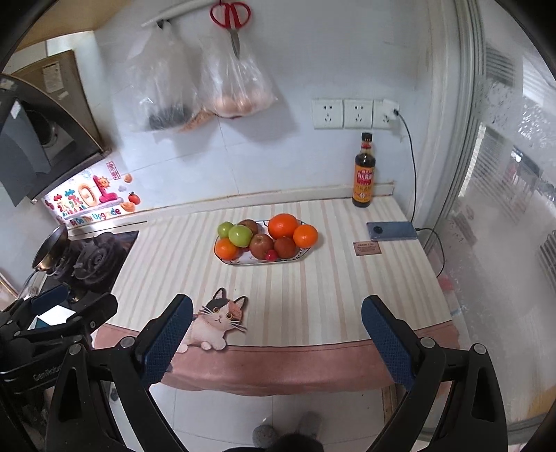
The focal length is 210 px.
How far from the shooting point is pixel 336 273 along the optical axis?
51.4cm

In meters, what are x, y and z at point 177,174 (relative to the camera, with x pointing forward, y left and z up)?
(0.658, 0.336, 0.212)

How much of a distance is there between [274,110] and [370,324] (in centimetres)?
57.2

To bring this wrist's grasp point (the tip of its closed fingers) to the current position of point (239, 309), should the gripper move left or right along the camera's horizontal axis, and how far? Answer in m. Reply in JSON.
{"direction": "left", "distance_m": 0.088}

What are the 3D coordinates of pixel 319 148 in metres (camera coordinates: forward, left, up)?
(0.600, -0.128, 0.261)

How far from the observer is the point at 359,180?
0.603 m

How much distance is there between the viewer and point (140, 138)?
1.788 ft

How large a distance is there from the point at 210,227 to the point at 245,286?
0.893 ft

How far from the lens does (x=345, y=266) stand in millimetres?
522

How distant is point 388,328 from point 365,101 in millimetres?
600

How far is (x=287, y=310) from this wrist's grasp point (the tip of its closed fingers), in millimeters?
359

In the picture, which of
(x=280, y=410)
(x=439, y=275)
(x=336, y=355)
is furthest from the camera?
(x=280, y=410)

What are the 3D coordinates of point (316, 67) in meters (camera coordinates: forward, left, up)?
(0.419, -0.102, 0.430)

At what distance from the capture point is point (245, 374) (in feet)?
1.209

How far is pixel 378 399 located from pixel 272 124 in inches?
51.50

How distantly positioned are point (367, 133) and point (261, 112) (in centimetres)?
29.8

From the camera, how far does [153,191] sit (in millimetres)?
704

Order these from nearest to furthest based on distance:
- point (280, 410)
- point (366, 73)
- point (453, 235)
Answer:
point (366, 73) < point (453, 235) < point (280, 410)

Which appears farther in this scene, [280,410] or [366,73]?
[280,410]

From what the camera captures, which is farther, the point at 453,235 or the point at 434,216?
the point at 434,216

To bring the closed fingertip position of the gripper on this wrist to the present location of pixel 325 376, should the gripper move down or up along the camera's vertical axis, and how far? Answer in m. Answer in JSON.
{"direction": "down", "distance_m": 0.236}

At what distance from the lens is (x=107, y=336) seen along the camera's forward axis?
43.4 cm

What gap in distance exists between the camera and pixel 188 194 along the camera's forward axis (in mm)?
724

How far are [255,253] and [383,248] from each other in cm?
34.8

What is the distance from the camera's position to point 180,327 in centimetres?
9.7

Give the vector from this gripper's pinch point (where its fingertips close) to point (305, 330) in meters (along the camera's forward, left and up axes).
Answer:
(0.294, -0.060, -0.164)

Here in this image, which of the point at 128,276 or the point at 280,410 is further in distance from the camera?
the point at 280,410
